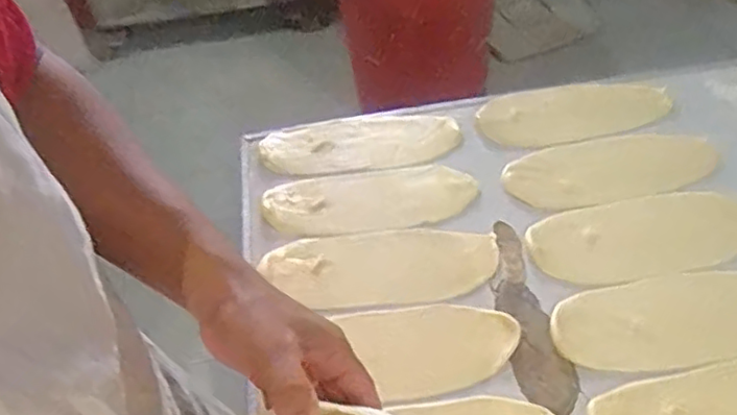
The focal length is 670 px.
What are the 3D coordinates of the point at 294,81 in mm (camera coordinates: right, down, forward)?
(-255, -436, 2337)

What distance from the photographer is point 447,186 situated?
27.72 inches

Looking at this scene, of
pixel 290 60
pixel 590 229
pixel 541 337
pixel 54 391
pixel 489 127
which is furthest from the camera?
pixel 290 60

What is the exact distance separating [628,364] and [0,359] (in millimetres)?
463

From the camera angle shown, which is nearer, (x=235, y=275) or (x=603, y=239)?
(x=235, y=275)

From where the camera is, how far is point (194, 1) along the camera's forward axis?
232.1 cm

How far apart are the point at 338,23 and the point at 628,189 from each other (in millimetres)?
1701

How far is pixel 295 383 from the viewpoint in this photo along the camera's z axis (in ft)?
1.229

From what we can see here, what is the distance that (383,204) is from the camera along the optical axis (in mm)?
699

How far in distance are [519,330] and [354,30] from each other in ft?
5.949

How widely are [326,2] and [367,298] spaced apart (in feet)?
5.777

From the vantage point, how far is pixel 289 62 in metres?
2.323

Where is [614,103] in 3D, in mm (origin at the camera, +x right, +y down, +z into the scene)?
(270, -114, 742)

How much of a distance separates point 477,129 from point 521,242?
0.538 feet

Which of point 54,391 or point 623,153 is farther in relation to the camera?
point 623,153

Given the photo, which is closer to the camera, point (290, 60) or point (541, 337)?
point (541, 337)

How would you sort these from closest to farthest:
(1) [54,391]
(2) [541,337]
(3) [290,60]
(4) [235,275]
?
(1) [54,391] → (4) [235,275] → (2) [541,337] → (3) [290,60]

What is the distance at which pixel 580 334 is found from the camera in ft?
1.860

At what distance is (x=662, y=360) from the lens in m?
0.545

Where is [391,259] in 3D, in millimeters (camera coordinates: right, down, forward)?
(22, 49, 642)

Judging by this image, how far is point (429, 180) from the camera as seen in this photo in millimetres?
716

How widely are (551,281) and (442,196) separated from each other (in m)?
0.147

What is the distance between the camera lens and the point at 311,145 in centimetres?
76.4
